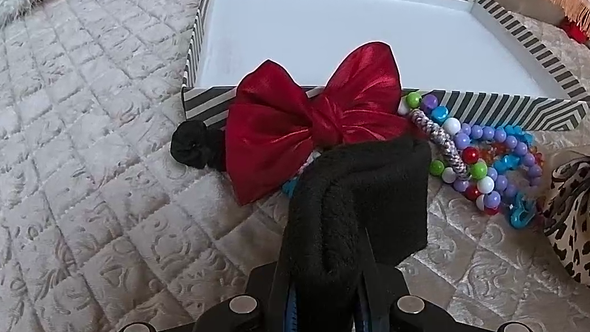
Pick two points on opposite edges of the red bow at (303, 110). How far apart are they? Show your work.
True size ~ 9.6 cm
Opposite edges: (225, 146), (397, 69)
Size in the image = sqrt((397 - 225)**2 + (146 - 69)**2) = 188 px
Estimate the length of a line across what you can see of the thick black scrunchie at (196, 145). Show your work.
True size ~ 2.4 cm
Opposite edges: (196, 168), (201, 122)
Size in the image = sqrt((201 - 196)**2 + (168 - 122)**2) = 46 px
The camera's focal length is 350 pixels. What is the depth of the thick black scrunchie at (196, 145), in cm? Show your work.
Distance = focal length * true size / size in the image = 350 * 2.4 / 46 = 18.3 cm
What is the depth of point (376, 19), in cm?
33.1
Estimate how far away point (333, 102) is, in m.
0.17
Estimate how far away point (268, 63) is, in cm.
14.9
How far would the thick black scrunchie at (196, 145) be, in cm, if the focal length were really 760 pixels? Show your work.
Distance = focal length * true size / size in the image = 760 * 2.4 / 46 = 39.7 cm
